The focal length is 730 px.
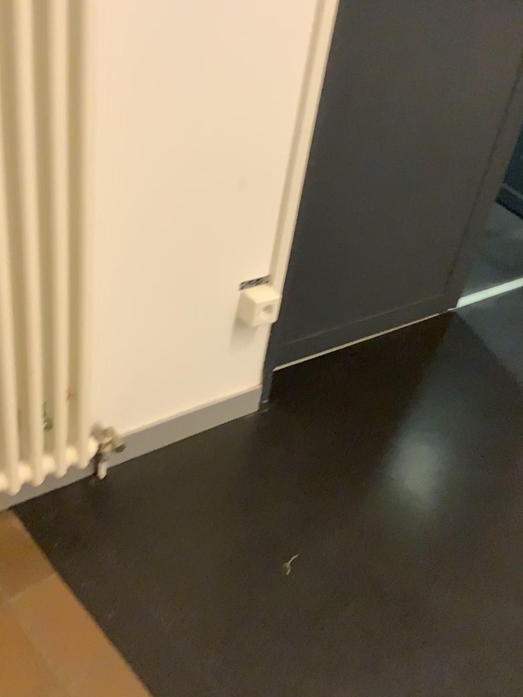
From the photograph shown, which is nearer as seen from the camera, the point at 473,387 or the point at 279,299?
the point at 279,299

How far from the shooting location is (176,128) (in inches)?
49.8

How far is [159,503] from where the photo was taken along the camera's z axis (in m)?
1.57

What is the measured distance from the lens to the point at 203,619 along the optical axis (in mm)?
1364

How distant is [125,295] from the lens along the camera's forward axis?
1.41 metres

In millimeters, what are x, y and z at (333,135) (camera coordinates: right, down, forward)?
(165, -487, 1651)

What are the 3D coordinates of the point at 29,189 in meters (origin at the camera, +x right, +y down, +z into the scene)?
(-0.34, -0.24, 1.07)

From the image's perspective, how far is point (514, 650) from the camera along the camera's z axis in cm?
141

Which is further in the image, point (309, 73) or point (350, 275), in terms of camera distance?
point (350, 275)

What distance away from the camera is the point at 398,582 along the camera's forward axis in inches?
59.0

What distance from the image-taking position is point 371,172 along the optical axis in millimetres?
1810

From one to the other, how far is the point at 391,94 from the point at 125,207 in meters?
0.76

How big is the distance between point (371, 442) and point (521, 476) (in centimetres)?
38

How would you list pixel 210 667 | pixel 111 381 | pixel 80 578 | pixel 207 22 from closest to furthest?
pixel 207 22
pixel 210 667
pixel 80 578
pixel 111 381

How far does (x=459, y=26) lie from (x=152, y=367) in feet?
3.53

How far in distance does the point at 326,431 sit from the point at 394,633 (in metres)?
0.56

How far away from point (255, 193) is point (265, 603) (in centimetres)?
80

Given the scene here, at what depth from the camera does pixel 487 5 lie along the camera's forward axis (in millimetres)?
1721

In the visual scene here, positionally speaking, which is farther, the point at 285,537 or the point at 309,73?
the point at 285,537

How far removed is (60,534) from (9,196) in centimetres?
71

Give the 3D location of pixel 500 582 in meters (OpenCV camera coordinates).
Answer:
(0.50, 0.48, 1.54)

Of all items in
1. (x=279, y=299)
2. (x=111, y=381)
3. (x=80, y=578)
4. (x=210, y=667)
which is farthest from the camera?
(x=279, y=299)

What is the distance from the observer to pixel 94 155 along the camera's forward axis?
3.81 feet
